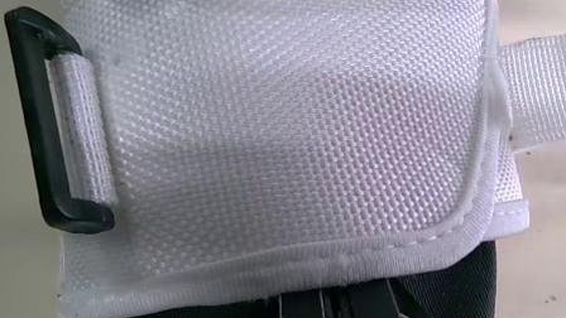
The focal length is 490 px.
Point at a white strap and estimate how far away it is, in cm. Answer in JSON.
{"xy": [84, 139], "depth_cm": 8.1}
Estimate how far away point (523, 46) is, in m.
0.098
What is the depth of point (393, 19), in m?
0.091
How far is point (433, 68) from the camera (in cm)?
9.0
